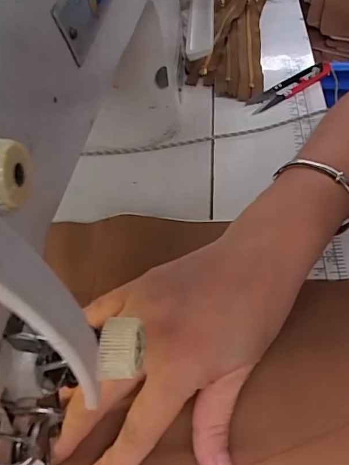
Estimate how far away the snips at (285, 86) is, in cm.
45.2
